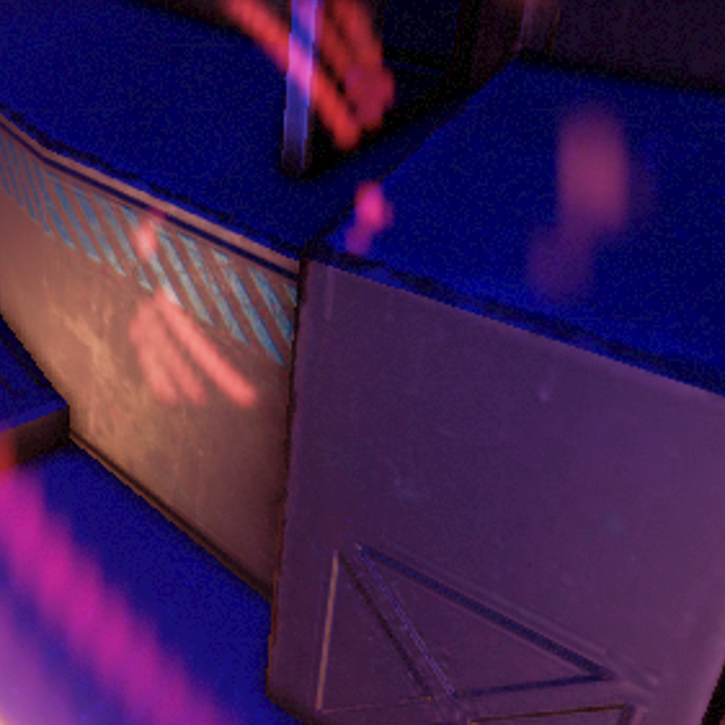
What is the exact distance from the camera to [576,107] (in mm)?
1159

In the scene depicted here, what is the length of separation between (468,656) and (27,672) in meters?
0.69

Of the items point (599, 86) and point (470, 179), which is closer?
point (470, 179)

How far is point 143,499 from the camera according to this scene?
1.65 metres

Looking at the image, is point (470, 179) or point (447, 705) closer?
point (470, 179)

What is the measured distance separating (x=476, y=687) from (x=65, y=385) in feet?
3.33

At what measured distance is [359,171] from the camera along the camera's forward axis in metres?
1.29

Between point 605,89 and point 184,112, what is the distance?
743mm

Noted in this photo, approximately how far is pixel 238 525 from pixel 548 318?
0.80 meters

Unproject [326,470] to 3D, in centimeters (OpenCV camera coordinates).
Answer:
(-5, 13, 108)

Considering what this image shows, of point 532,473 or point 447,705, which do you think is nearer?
point 532,473

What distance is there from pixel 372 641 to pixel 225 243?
0.58 m

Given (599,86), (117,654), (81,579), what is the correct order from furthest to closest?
(81,579), (117,654), (599,86)

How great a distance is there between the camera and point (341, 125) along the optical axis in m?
1.28

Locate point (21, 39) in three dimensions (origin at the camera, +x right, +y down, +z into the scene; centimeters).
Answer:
(-88, -83, 193)

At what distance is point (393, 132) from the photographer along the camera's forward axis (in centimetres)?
137

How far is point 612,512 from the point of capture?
91cm

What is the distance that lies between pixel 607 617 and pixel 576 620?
0.04 m

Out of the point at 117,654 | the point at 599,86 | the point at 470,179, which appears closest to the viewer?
the point at 470,179

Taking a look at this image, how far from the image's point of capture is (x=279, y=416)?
4.25 feet

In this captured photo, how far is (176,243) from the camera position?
1.30 meters

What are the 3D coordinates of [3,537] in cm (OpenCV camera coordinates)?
(-67, 32, 151)

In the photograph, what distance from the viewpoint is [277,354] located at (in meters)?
1.24
